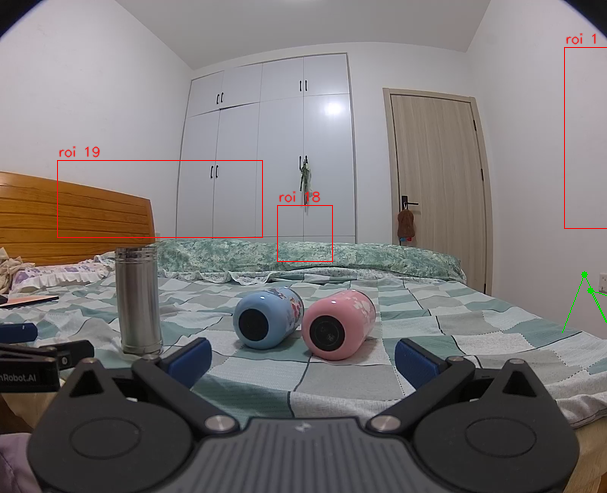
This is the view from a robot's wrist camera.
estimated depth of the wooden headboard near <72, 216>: 1.26 m.
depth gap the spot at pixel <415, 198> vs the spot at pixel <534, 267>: 0.70 m.
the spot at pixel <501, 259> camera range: 1.95 m.
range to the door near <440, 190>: 2.11 m.
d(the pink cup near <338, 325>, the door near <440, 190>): 2.22 m.
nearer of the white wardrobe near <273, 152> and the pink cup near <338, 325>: The pink cup.
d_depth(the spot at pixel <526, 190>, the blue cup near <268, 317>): 1.12 m.
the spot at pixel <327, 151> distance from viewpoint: 2.25 m.
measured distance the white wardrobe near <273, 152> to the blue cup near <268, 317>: 2.28 m.
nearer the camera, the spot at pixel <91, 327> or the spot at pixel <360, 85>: The spot at pixel <91, 327>.
